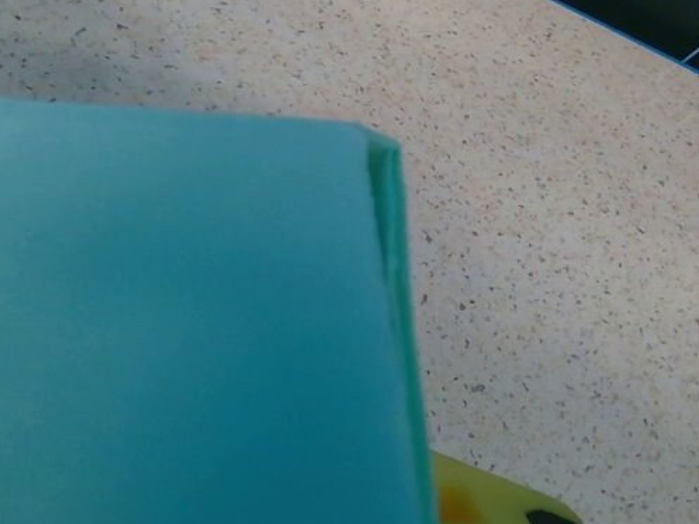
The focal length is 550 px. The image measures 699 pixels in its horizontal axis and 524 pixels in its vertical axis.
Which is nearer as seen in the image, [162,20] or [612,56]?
[162,20]

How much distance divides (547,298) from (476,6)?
19.5 centimetres

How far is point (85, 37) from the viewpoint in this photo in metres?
0.243

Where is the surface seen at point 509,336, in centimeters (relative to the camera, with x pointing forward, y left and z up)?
(27.3, -7.7, -3.6)

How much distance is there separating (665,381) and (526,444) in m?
0.099

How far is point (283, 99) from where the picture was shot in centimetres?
27.2

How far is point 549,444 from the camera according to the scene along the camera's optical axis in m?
0.260

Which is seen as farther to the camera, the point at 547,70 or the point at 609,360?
the point at 547,70

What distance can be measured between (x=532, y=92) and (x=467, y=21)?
6.0 centimetres

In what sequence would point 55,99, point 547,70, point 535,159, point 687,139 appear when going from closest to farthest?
1. point 55,99
2. point 535,159
3. point 547,70
4. point 687,139

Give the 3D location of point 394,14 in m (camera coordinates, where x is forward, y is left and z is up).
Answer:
(0.323, -0.027, 0.146)

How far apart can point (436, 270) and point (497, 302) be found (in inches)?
1.39

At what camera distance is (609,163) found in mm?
346

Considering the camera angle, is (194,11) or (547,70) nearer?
(194,11)

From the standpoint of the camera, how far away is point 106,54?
0.244 m

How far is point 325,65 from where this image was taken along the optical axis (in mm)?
290

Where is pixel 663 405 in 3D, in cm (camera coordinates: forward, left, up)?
(29.3, -16.1, -7.4)

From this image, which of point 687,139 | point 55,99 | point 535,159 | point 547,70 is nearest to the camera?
point 55,99

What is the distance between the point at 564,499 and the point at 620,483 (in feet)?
0.113

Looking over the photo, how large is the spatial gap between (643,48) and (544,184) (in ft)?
0.574

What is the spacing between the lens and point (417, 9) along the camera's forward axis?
33.2 centimetres

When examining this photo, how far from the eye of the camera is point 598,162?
34.3cm

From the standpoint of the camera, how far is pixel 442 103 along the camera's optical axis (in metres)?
0.311
